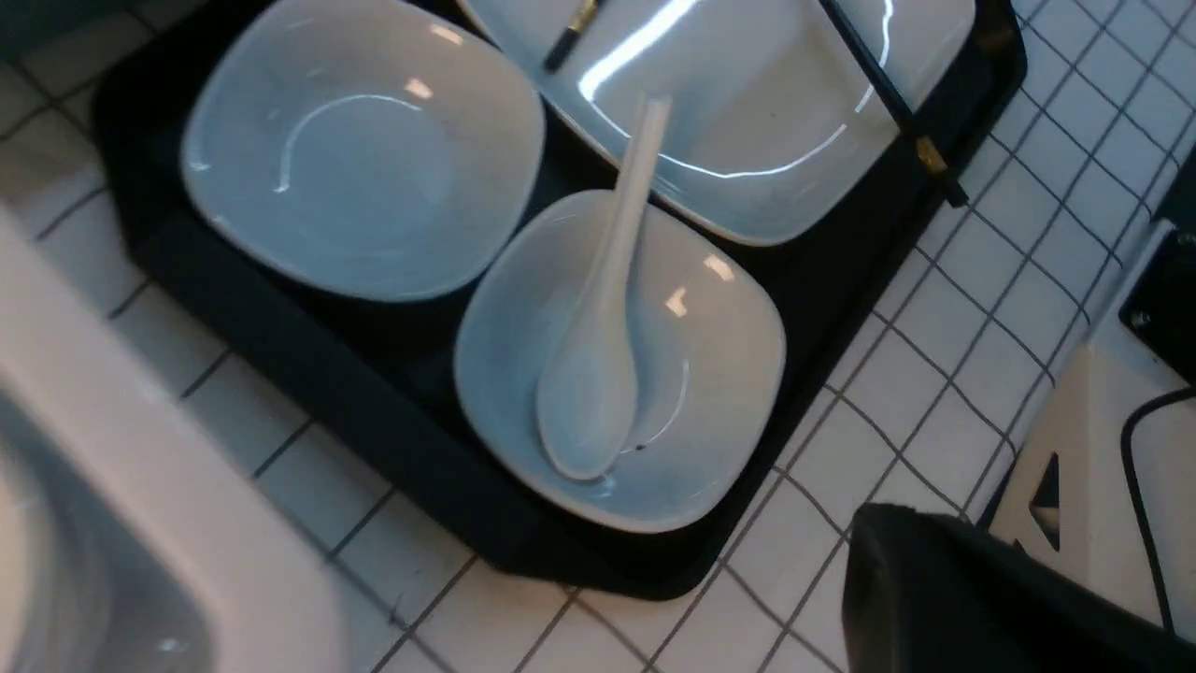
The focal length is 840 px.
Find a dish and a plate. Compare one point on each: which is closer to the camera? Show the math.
Dish: at (363, 141), depth ≈ 35.1 cm
Plate: at (782, 129), depth ≈ 42.0 cm
Comparison: 35.1 < 42.0
Answer: dish
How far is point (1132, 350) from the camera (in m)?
0.447
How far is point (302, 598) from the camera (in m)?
0.170
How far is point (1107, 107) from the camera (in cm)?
49.3
